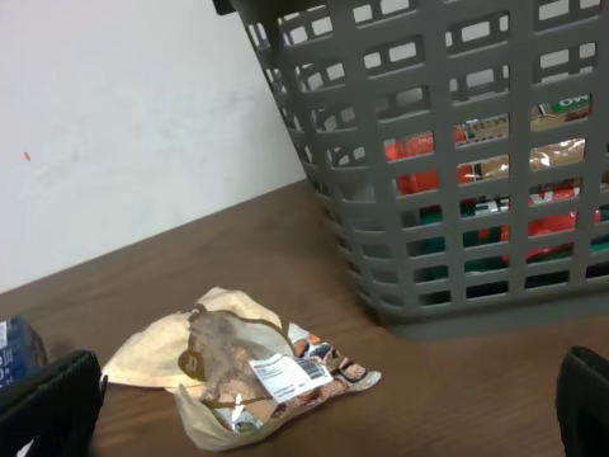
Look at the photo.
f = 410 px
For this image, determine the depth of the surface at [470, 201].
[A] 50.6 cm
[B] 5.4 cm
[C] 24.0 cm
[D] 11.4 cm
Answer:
C
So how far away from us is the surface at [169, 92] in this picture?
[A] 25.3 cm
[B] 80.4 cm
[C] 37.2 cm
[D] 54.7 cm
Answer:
D
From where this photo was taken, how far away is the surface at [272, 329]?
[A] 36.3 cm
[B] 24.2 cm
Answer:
A
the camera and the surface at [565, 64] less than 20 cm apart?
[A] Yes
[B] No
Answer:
B
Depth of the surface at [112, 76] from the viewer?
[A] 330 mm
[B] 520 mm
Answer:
B
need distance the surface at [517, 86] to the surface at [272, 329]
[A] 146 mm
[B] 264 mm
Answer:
B
